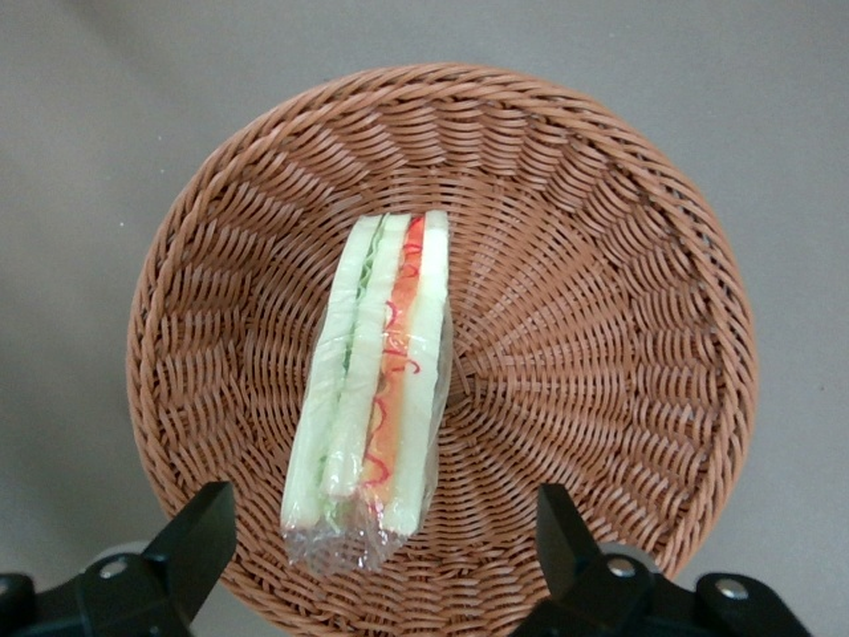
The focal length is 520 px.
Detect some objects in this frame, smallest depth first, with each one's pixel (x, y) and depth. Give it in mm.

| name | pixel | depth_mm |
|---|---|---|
| wrapped sandwich | [361, 478] | 175 |
| brown wicker basket | [605, 343] | 272 |

